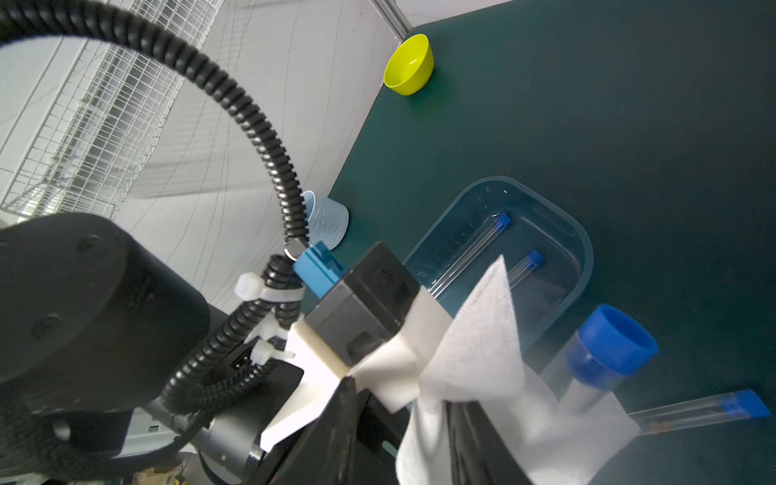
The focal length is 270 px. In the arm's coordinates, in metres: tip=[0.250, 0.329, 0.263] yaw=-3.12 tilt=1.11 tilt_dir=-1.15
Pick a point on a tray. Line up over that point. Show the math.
Tray: pixel (546, 235)
Spot straight below the gripper: (397, 392)
Gap right in the picture ≈ 0.031 m
Gap up in the picture ≈ 0.156 m
Picture right, in the arm's axes = (cos(yaw), sin(yaw)) = (cos(-3.12), sin(-3.12)) = (-1.000, -0.022)
Picture up, in the arm's axes = (-sin(yaw), cos(yaw)) = (0.022, -1.000)
Move = gap right × picture right + gap up × picture up = 0.031 × (-1.000, -0.022) + 0.156 × (0.022, -1.000) = (-0.028, -0.157) m
Goal = tip + move = (0.250, 0.329) + (-0.028, -0.157) = (0.222, 0.172) m
Distance to move = √((-0.028)² + (-0.157)²) = 0.159 m
Lined up already (within 0.02 m)? 0.159 ≥ 0.02, so no
